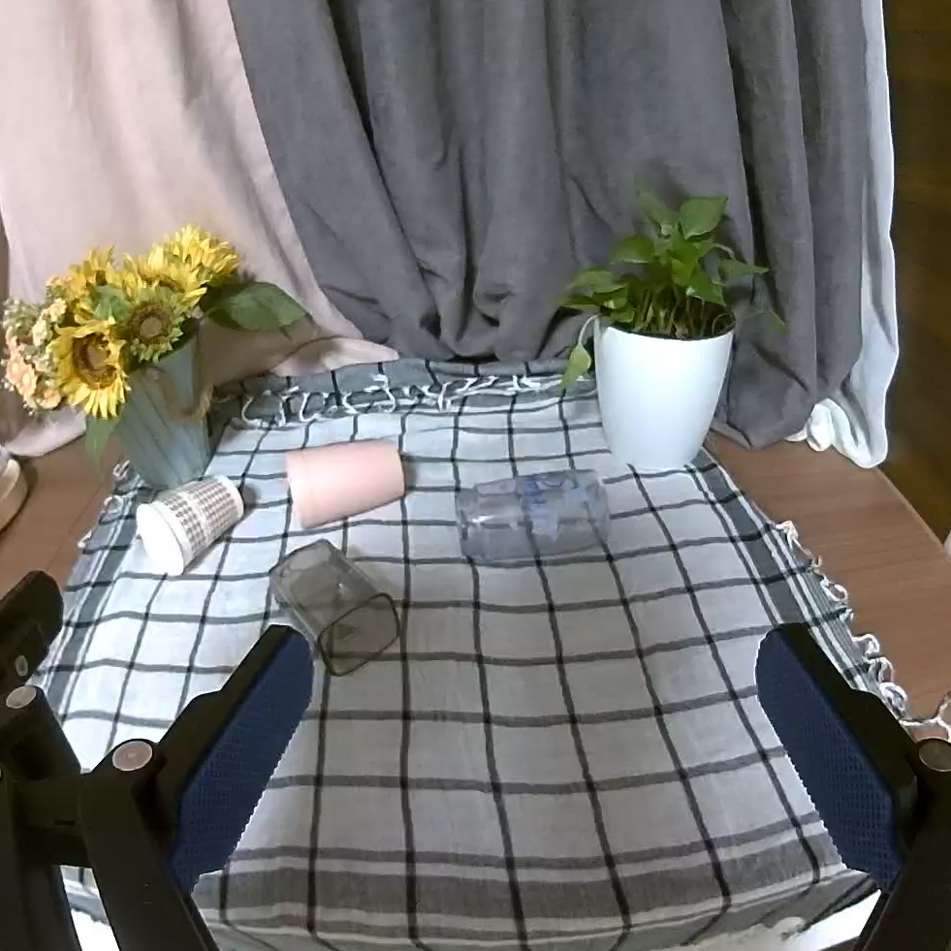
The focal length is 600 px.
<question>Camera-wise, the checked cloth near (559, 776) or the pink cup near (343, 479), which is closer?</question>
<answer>The checked cloth.</answer>
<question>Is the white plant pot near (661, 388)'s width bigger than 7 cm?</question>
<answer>Yes.</answer>
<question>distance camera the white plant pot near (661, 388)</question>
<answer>55.3 cm.</answer>
